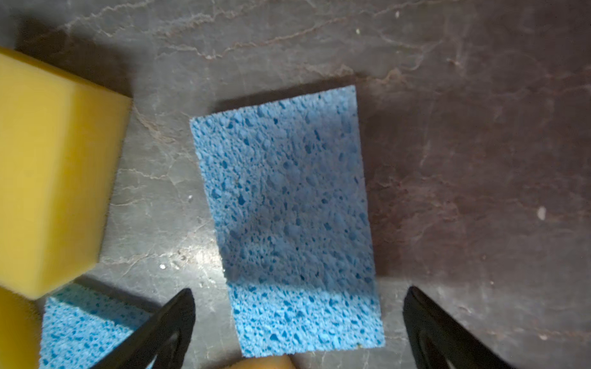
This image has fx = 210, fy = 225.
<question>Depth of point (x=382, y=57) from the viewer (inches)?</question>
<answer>It's roughly 4.0 inches from the lens.</answer>
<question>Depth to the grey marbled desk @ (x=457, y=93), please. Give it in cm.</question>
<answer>Roughly 10.0 centimetres from the viewpoint.</answer>
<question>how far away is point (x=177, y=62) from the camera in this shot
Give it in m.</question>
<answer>That's 0.108 metres.</answer>
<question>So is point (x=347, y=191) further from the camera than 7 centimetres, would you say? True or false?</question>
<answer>true</answer>
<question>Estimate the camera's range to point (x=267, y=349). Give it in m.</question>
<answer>The depth is 0.118 metres.</answer>
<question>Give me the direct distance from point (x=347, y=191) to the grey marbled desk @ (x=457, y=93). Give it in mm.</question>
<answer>Roughly 67 millimetres in a straight line.</answer>
